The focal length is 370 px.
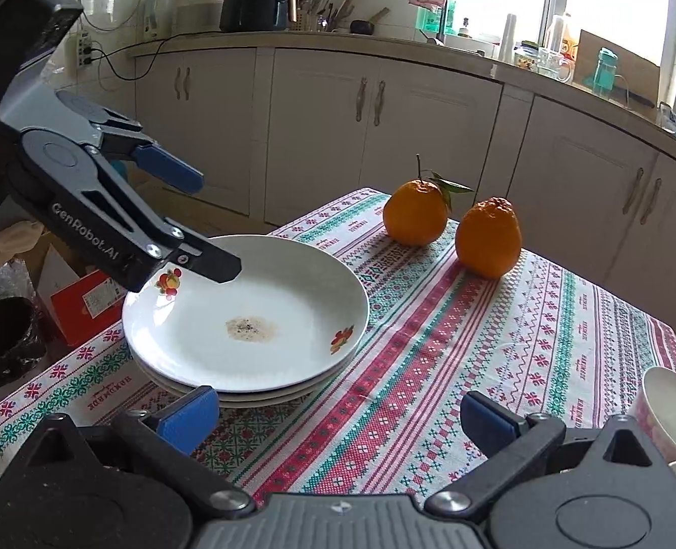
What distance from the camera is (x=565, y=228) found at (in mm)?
928

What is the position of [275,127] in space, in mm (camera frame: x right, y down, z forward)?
(-220, -519, 1244)

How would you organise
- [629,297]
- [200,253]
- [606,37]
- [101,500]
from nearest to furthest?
[101,500] → [200,253] → [629,297] → [606,37]

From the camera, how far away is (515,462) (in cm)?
6.5

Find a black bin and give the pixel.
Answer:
[1,341]

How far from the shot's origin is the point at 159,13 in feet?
4.155

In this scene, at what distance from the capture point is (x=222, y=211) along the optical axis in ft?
5.072

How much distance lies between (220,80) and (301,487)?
143.7 centimetres

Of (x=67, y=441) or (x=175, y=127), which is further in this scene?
(x=175, y=127)

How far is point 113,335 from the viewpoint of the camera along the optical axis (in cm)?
27.0

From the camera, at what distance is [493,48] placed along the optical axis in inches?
46.44

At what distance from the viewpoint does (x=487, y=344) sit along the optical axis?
0.325 metres

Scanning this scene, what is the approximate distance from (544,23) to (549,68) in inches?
19.49

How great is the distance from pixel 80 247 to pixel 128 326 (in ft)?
0.401

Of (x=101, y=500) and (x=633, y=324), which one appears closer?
(x=101, y=500)

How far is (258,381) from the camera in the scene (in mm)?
234

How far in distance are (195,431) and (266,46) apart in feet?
4.305

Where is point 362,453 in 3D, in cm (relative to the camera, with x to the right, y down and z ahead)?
(1.6, 11.4, 22.0)
